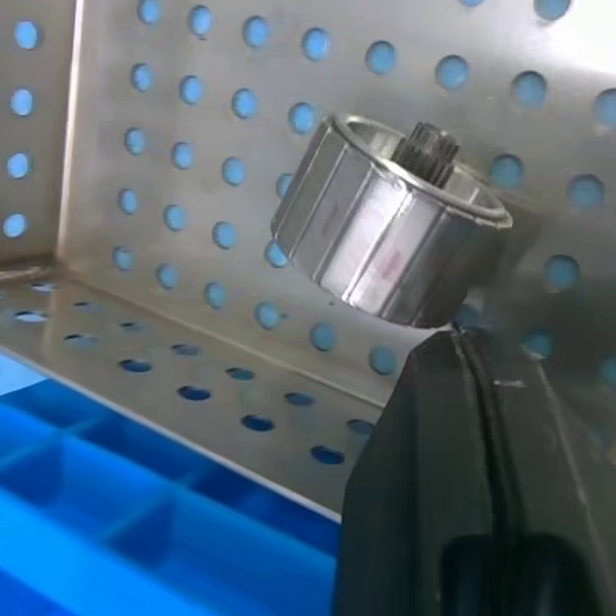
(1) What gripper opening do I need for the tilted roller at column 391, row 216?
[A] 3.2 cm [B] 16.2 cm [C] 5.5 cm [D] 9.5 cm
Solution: A
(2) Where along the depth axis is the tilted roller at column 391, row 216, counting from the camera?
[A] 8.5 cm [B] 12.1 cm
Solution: A
